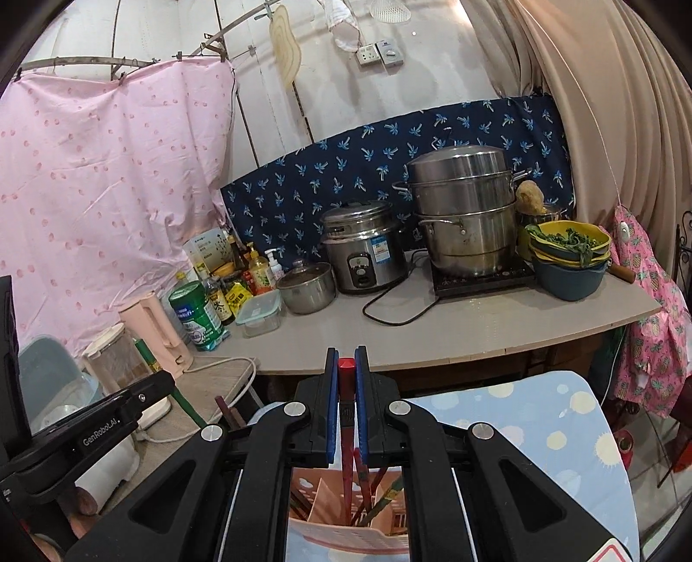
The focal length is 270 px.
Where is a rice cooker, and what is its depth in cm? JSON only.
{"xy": [361, 241], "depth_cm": 74.6}
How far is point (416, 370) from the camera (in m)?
0.561
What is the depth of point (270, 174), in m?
0.991
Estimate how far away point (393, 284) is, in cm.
82.1
